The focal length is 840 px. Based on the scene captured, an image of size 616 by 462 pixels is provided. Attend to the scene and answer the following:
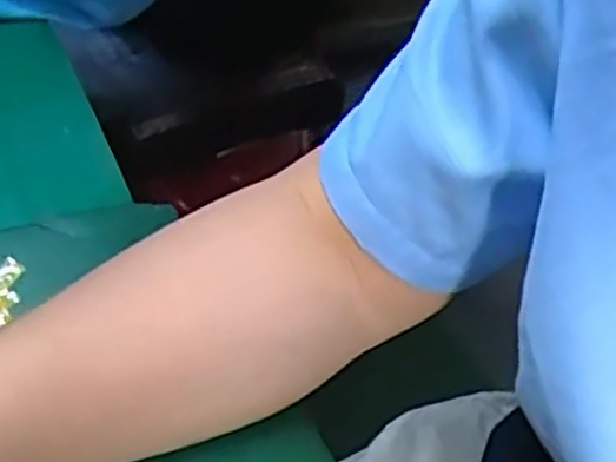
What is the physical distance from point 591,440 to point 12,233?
0.265 m

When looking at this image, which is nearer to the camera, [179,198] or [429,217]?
[429,217]

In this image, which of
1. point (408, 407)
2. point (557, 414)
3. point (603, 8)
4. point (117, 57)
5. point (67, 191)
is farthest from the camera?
point (117, 57)

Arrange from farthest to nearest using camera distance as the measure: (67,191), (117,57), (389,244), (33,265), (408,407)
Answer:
1. (117,57)
2. (408,407)
3. (67,191)
4. (33,265)
5. (389,244)

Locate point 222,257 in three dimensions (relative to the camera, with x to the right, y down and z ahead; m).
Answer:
(-0.033, 0.010, 0.327)

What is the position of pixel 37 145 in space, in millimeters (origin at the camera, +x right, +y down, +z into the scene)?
(-143, -45, 447)

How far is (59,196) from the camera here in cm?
42.5

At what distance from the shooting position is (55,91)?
0.464 meters

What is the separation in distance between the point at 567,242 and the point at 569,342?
0.114 feet

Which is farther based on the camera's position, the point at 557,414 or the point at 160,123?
the point at 160,123

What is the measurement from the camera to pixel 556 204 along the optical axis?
10.79 inches

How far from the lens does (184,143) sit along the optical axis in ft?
2.776

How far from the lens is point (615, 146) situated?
268 mm

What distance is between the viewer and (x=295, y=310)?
33.0 cm

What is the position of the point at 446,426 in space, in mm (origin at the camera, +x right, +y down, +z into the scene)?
(86, 121, 522)

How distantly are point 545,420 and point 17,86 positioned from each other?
33.9 cm

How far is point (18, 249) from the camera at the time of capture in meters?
0.385

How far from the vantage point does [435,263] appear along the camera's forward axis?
0.338 m

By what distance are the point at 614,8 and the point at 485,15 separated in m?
0.048

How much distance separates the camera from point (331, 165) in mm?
349

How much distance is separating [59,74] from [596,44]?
31.9cm

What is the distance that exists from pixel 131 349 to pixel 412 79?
14.7cm

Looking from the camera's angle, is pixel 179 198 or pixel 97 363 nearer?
pixel 97 363
